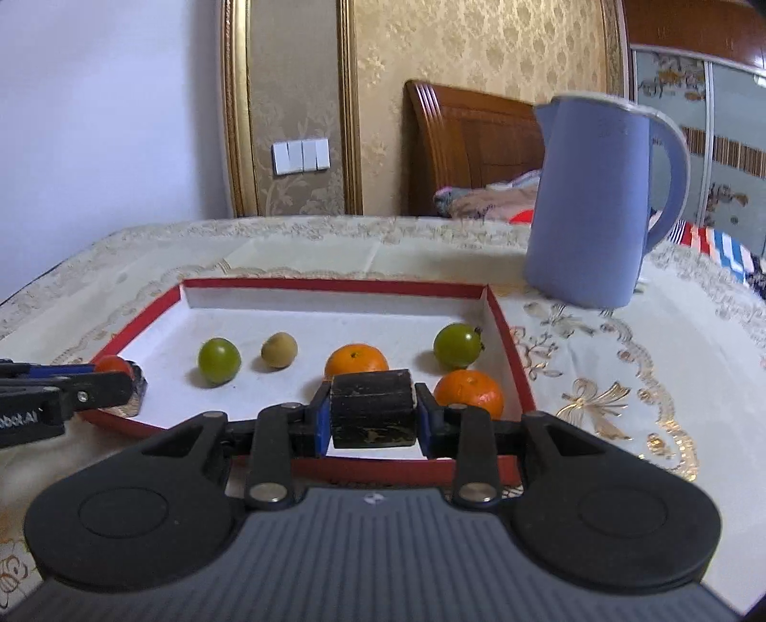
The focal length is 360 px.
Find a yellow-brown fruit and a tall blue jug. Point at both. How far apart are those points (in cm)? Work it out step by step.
Yellow-brown fruit: at (279, 350), depth ~ 26.2 cm
Tall blue jug: at (589, 206), depth ~ 31.2 cm
Gap in the image plane ~ 32.6 cm
Depth gap = 31.2 - 26.2 = 5.0 cm
Total distance = sqrt(gap in the image plane**2 + depth gap**2) = sqrt(32.6**2 + 5.0**2) = 33.0 cm
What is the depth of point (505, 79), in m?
1.345
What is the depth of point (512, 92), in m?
1.396
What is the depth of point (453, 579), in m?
0.037
